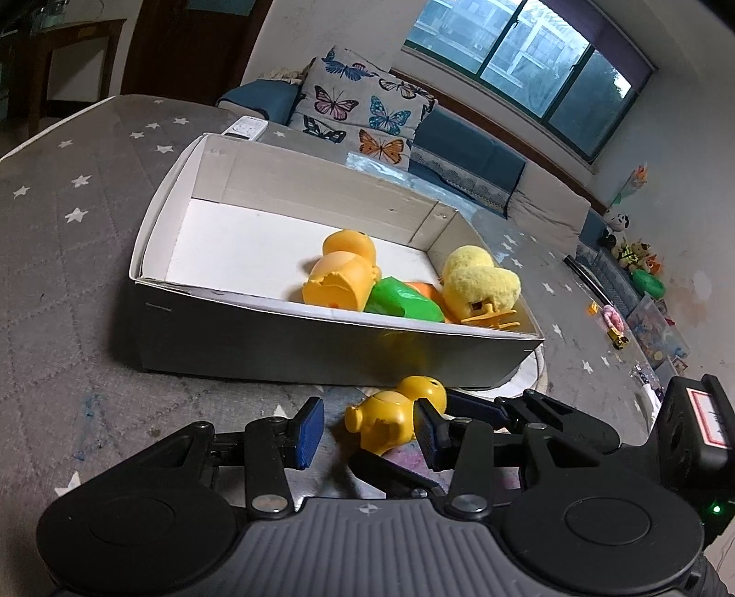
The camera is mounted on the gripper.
> depth check: the spot at pixel (122, 213) vs the spot at pixel (157, 92), which is farther
spot at pixel (157, 92)
> depth check: the spot at pixel (270, 443) vs the spot at pixel (308, 336), which is farther
spot at pixel (308, 336)
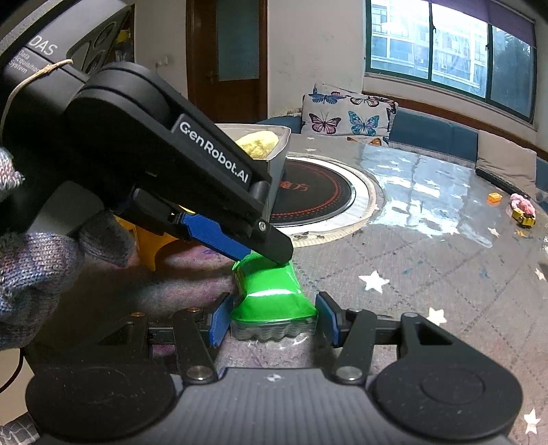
> depth check: the spot at pixel (385, 208) vs the spot at pixel (245, 60), which is farther
spot at pixel (245, 60)
> depth check: the spot at pixel (96, 290) vs the spot at pixel (229, 79), which is farther
spot at pixel (229, 79)
